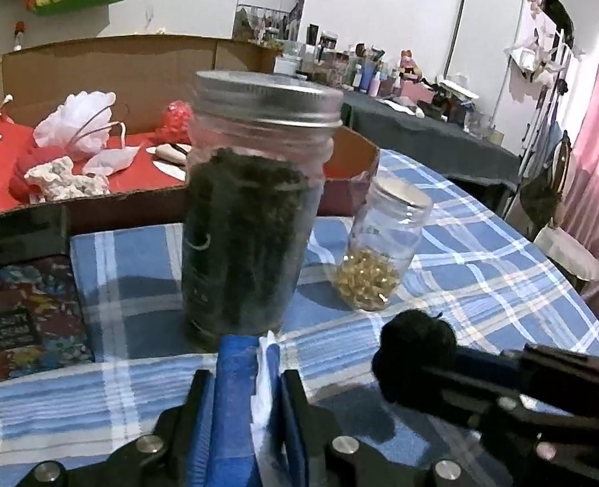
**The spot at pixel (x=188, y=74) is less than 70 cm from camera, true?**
yep

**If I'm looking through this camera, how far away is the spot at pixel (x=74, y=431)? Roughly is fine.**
10 cm

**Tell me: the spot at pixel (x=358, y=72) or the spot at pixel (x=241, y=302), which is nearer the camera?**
the spot at pixel (x=241, y=302)

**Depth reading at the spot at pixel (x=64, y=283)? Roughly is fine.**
11 cm

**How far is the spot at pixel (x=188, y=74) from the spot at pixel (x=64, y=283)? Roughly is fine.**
39 cm

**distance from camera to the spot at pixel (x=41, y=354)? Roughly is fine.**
11 cm

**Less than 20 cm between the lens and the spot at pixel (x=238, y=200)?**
yep

